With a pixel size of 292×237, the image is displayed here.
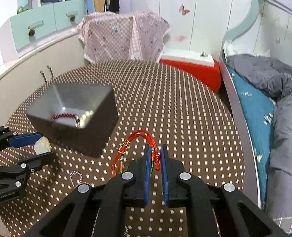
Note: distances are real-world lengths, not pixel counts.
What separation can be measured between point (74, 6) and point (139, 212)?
1332mm

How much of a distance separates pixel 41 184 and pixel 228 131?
0.328 metres

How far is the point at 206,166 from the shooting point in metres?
0.183

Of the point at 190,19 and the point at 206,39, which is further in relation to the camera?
the point at 206,39

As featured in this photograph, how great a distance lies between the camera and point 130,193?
6.9cm

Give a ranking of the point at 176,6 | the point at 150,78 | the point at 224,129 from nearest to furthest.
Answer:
the point at 224,129 → the point at 150,78 → the point at 176,6

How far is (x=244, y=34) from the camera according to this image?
1.092 m

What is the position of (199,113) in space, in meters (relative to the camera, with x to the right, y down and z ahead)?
(0.103, -0.011, 0.264)

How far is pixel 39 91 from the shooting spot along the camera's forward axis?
1.133 ft

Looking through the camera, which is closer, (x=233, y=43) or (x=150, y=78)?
(x=150, y=78)

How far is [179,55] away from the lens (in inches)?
52.65

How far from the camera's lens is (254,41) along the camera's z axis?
109.0 centimetres

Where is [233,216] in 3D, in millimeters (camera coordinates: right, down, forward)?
(38, 45, 44)

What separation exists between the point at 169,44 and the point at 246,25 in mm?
951

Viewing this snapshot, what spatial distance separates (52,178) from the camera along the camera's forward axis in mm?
168

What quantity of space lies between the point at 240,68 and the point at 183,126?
112.6cm

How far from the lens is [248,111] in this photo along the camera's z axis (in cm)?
67.0
